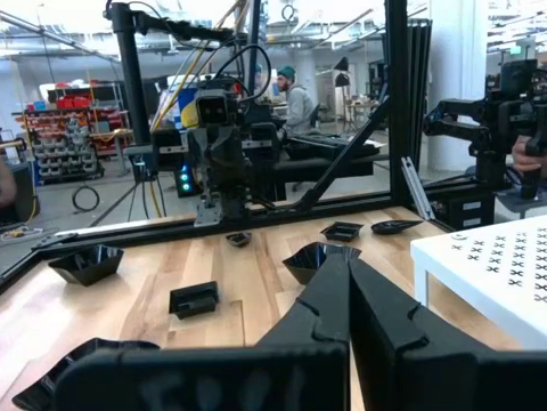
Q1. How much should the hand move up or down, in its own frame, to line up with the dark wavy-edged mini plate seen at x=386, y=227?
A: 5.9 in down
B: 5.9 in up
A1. A

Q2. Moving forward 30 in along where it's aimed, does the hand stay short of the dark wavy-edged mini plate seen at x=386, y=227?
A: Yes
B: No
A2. B

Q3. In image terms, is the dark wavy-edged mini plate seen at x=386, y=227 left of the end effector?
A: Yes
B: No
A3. B

